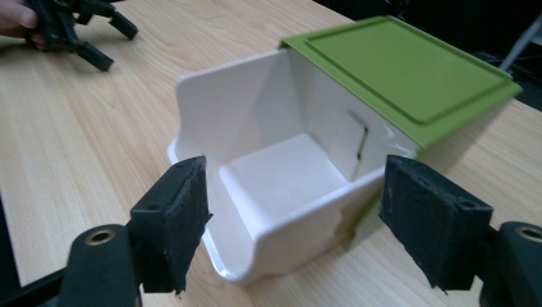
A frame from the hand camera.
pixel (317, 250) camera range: 23.0 cm
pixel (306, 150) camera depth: 32.0 cm
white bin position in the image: (275, 173)
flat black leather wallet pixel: not in frame
